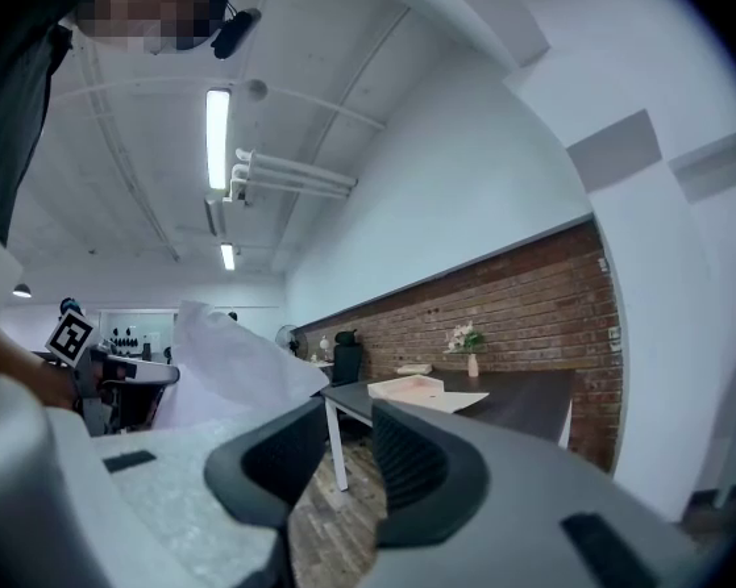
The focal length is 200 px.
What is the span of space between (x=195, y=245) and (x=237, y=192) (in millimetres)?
2788

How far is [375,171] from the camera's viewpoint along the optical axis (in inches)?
73.18

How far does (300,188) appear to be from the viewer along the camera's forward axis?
2.055 m

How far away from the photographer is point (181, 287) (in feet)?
12.377

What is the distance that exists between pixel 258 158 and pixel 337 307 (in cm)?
187.6

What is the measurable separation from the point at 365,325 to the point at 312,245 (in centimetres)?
187.6

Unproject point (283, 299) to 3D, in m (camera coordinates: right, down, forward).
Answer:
(-2.220, 0.126, 4.998)

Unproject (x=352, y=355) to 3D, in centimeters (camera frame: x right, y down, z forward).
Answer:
(-17.0, 67.9, 211.9)

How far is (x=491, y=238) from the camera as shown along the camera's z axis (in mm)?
990

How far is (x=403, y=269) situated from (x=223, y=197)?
7.280ft

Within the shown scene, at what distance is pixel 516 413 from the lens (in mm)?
510

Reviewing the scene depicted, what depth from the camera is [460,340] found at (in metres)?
1.078

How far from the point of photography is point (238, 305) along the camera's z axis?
4410 mm

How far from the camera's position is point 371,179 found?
1910 mm

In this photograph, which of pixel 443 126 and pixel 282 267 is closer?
pixel 443 126

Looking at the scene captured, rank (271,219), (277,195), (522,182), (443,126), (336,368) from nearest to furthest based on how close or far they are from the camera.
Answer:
(522,182), (443,126), (336,368), (277,195), (271,219)

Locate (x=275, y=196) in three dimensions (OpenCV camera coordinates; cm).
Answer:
(-139.1, -151.6, 273.8)

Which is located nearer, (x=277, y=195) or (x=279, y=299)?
(x=277, y=195)

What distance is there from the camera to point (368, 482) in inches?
43.87

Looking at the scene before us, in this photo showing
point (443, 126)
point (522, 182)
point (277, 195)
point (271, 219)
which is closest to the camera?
point (522, 182)

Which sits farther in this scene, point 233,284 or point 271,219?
point 233,284

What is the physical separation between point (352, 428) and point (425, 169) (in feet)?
8.814

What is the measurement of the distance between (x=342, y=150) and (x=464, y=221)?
173.6 cm
